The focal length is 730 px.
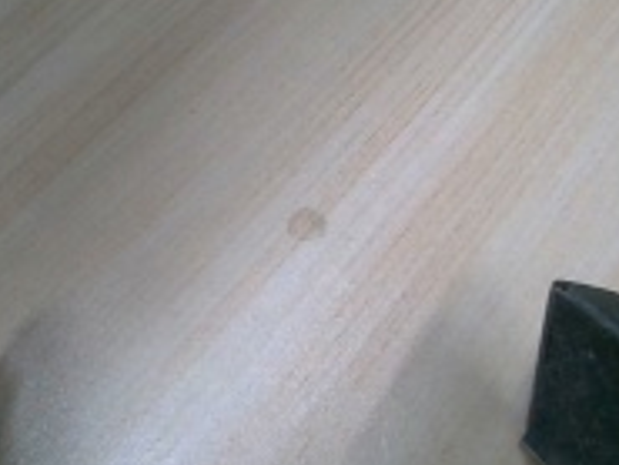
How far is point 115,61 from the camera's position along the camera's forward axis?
0.437 ft

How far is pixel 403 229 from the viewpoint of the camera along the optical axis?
0.122 meters

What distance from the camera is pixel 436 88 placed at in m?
0.140

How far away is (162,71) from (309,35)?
29 mm

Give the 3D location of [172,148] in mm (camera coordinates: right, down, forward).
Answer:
(-24, -14, 124)

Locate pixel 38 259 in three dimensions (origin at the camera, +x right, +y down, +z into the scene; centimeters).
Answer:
(-4.3, 0.4, 11.0)

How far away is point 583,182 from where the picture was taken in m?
0.133

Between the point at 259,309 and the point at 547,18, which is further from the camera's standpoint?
the point at 547,18

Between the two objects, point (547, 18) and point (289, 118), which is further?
point (547, 18)

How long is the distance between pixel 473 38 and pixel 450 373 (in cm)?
7.0

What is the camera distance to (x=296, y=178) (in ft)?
0.408

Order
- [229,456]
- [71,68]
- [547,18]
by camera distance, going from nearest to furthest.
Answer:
[229,456], [71,68], [547,18]

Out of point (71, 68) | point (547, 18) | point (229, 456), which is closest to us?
point (229, 456)

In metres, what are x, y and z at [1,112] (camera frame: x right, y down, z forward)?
(-0.055, -0.022, 0.123)

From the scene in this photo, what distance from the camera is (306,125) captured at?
0.131 meters

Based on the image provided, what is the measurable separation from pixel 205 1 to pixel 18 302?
7.2cm

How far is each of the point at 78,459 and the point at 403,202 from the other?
66 mm

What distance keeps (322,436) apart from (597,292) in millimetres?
39

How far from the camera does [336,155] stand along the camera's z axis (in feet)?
0.421

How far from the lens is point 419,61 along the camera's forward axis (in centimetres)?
14.3

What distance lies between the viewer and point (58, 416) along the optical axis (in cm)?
9.7

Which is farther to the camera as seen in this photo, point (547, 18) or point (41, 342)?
point (547, 18)
